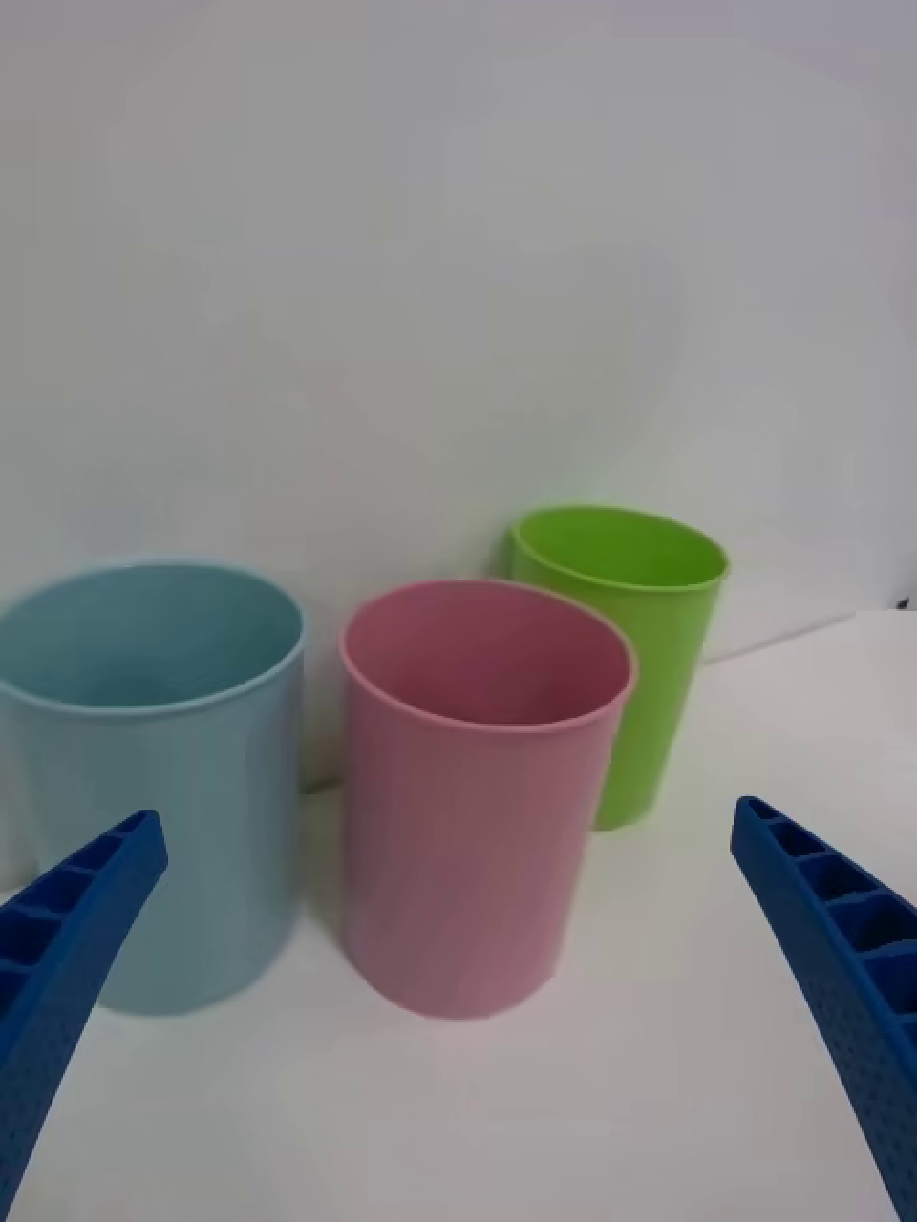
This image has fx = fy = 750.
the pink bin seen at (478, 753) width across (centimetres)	13.8
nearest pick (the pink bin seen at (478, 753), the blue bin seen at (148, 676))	pink bin
